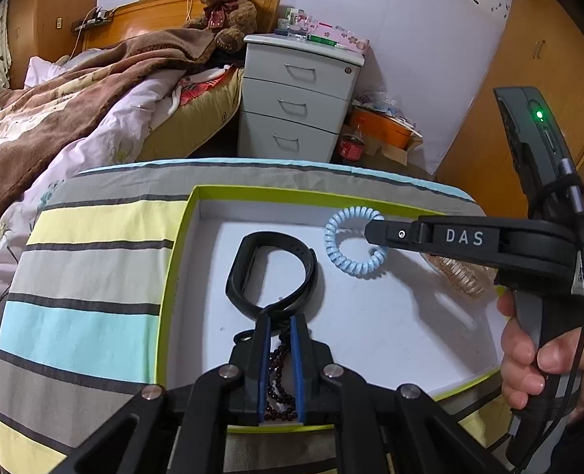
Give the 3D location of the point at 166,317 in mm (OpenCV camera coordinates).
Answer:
(-63, 40, 110)

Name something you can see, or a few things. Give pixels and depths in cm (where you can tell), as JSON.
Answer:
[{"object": "brown blanket", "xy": [58, 111]}, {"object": "black wristband", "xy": [273, 273], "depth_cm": 16.9}, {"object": "striped cloth", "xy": [87, 286], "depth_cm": 13.2}, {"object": "pale blue coil hair tie", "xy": [350, 242]}, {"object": "dark red bead bracelet", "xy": [278, 384]}]

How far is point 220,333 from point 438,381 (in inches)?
6.22

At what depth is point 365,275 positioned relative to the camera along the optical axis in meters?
0.185

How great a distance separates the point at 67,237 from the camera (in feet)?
0.496

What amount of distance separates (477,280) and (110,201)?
33.5cm

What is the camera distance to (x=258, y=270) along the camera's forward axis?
168mm

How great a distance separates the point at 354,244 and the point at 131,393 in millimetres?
193

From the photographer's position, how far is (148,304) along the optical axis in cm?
13.8

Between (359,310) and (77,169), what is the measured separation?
1.474 ft

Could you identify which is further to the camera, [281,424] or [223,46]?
[223,46]

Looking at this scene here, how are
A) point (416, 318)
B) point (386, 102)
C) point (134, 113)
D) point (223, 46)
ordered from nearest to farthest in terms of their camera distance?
point (416, 318) < point (134, 113) < point (223, 46) < point (386, 102)

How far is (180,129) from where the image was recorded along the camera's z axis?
23.99 inches

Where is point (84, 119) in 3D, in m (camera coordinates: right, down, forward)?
(-0.478, -0.294, 0.390)

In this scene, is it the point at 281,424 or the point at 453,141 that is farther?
the point at 453,141

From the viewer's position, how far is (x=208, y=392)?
0.062 metres

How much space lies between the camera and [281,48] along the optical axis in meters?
0.658

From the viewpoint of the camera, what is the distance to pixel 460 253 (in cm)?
8.4
